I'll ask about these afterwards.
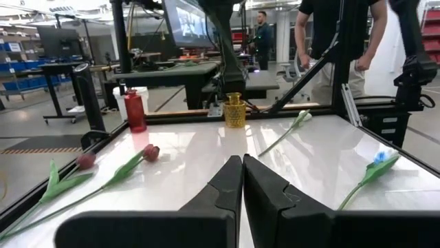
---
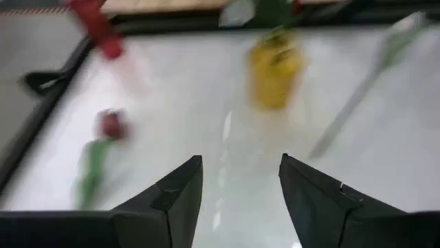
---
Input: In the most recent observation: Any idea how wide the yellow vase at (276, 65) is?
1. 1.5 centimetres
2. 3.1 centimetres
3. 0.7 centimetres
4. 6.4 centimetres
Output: 4.
